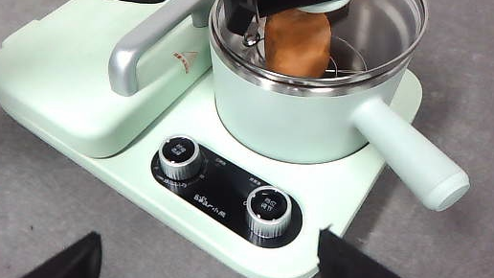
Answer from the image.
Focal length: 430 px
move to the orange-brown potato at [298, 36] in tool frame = Right by 6.8 cm, up by 2.7 cm and forward by 23.4 cm.
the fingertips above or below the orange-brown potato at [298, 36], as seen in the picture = Below.
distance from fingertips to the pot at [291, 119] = 20.9 cm.
